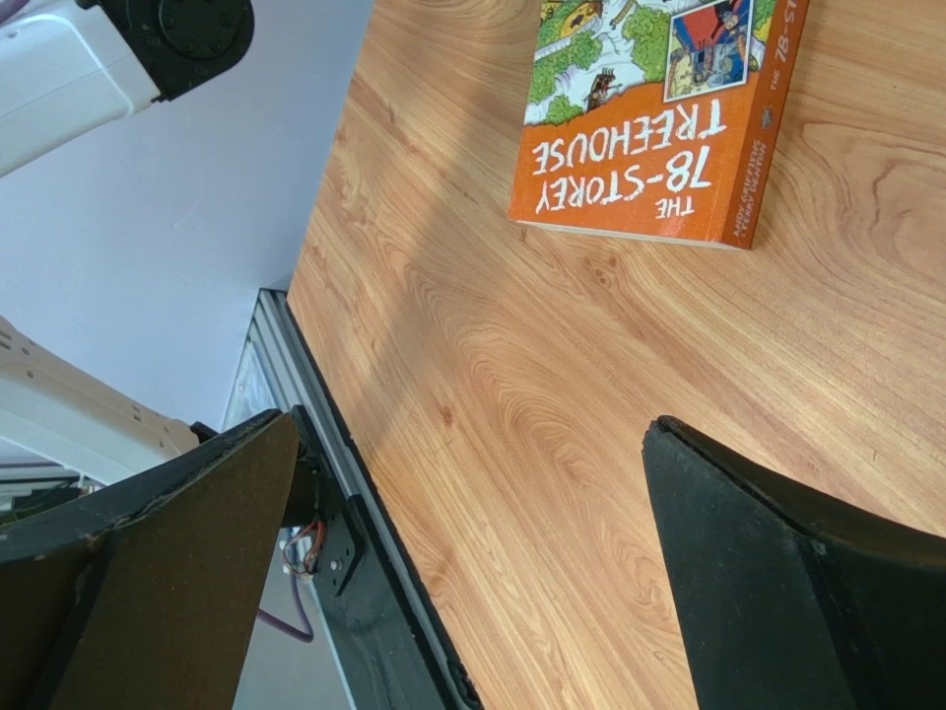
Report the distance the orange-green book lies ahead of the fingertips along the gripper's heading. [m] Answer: Approximately 0.196 m.
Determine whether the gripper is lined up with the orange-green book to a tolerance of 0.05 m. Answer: Nope.
